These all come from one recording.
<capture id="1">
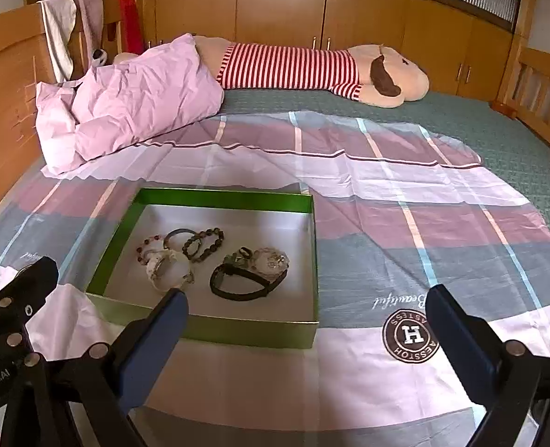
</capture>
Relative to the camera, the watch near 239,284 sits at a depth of 383 mm.
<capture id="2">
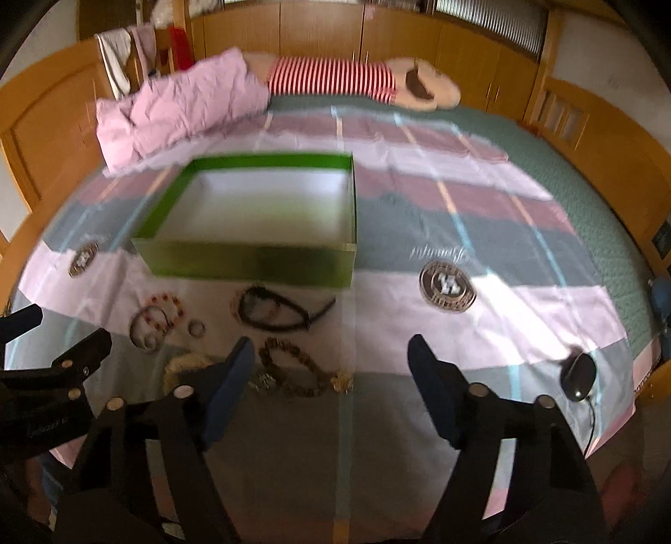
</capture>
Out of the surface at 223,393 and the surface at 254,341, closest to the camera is the surface at 223,393.
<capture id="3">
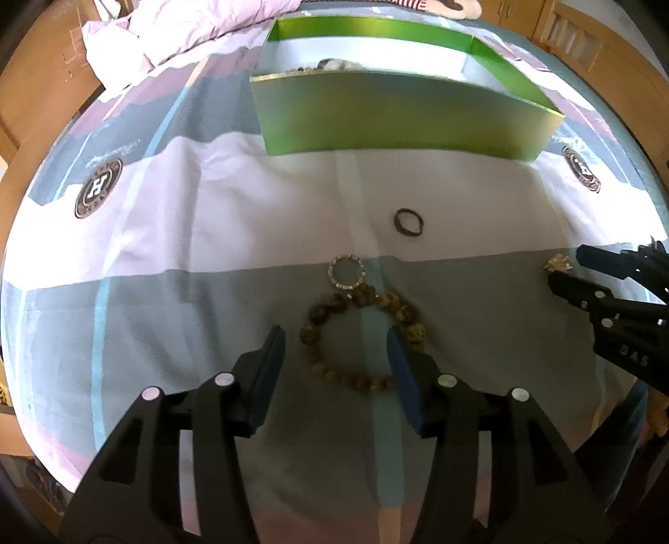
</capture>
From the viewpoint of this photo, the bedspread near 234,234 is 159 mm away.
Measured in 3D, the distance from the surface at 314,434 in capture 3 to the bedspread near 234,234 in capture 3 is 130 mm.
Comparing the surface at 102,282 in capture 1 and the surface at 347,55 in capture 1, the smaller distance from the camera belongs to the surface at 102,282 in capture 1.
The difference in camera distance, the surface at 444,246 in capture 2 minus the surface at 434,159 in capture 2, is -187 mm.
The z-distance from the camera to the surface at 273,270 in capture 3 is 150 mm.
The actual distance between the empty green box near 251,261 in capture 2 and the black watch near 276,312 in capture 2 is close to 63 mm.
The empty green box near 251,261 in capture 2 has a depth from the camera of 270 mm.
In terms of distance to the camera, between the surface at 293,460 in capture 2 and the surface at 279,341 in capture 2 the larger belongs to the surface at 279,341 in capture 2.
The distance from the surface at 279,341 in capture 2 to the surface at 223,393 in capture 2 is 190 mm.
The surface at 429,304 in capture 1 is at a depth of 99 mm.
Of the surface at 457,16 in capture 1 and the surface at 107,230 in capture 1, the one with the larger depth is the surface at 457,16 in capture 1.
